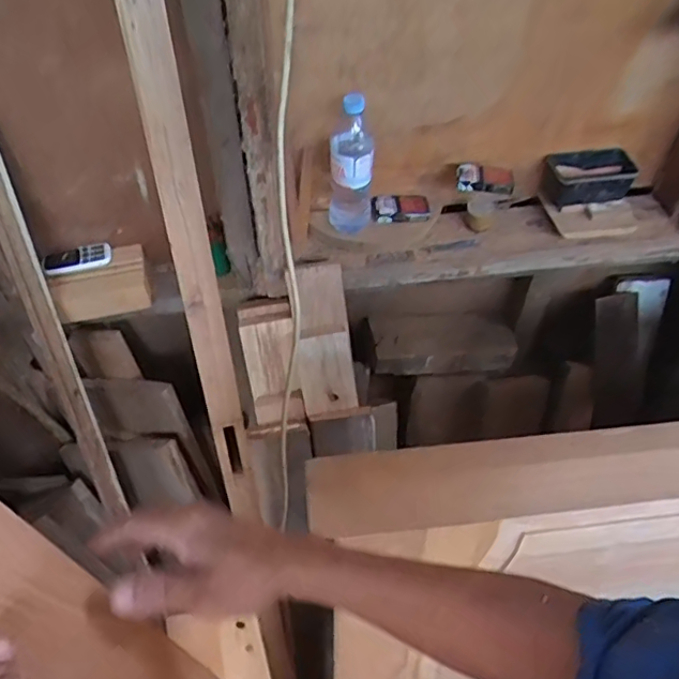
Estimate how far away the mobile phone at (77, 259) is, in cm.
100.0
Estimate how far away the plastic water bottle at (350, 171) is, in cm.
95.6
